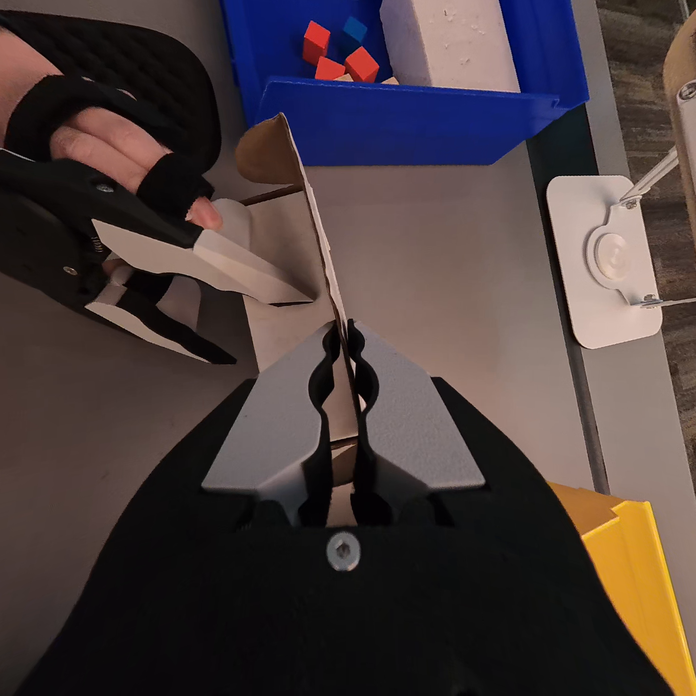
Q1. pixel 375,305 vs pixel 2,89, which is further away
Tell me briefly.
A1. pixel 375,305

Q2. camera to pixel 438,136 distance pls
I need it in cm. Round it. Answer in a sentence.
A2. It's 28 cm away.

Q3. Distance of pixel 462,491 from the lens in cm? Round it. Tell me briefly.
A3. 6 cm.

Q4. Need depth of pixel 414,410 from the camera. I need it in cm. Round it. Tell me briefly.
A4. Close to 8 cm.

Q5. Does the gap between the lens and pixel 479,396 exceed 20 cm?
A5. yes

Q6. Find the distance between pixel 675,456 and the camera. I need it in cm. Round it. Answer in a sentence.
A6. It's 40 cm away.

